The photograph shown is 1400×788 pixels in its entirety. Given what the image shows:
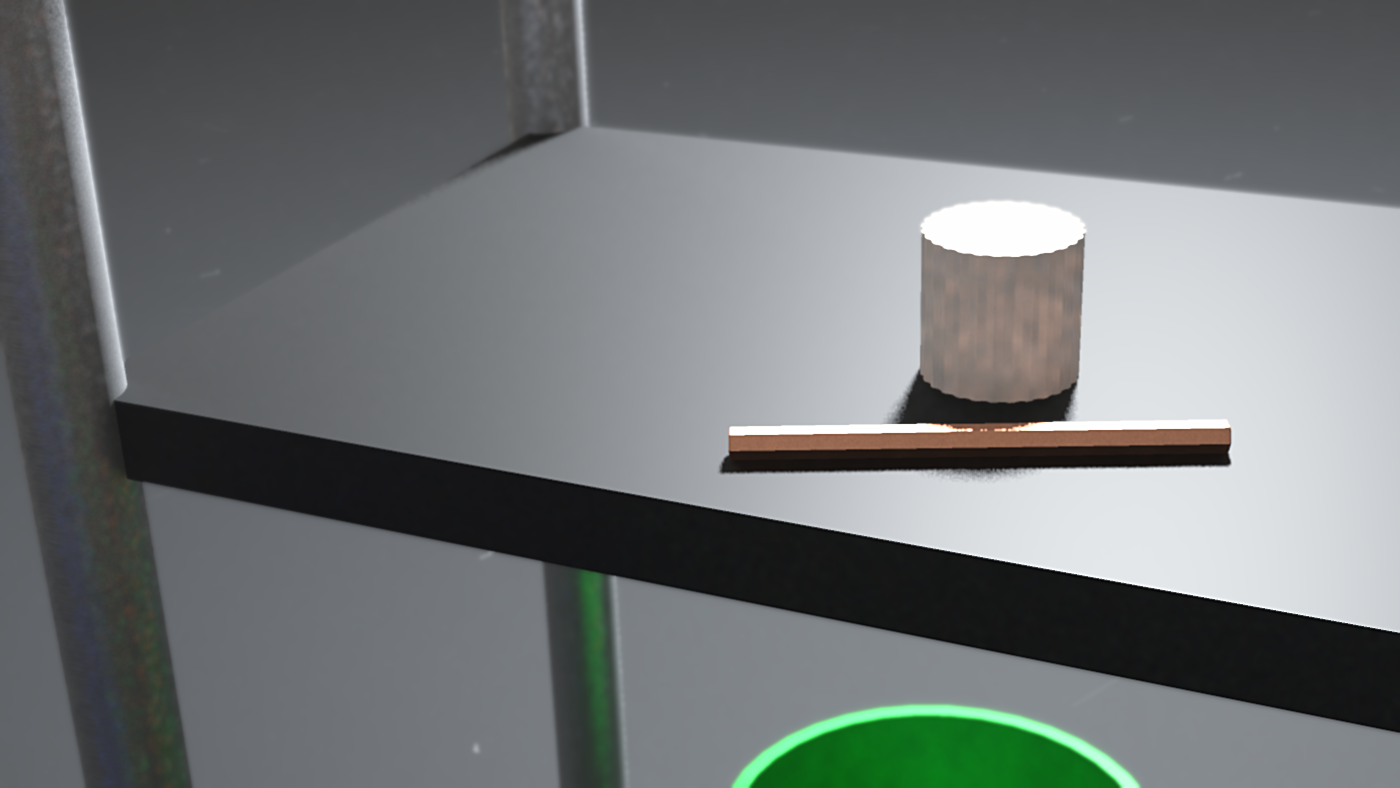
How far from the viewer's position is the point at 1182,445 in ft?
1.002

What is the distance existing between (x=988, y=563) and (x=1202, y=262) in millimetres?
125

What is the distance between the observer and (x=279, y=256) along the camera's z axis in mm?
1056

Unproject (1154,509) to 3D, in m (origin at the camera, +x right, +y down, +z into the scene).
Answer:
(0.065, 0.017, 0.291)

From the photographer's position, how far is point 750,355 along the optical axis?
0.348 meters

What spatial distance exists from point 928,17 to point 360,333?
1167 millimetres

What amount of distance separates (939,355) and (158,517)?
20.59 inches

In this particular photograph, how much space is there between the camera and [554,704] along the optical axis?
1.785 feet

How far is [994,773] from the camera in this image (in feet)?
1.530

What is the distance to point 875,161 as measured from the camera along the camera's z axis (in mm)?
445

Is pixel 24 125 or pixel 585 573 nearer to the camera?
pixel 24 125

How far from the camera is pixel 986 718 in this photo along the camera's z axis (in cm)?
46.2

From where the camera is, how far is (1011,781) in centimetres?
46.5

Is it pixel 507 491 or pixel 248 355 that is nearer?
pixel 507 491

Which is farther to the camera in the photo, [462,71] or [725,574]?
[462,71]

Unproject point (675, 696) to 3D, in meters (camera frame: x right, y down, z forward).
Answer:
(-0.008, 0.098, 0.657)

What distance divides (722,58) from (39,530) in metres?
1.082

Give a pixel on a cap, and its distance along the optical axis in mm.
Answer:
[1001,301], 320 mm
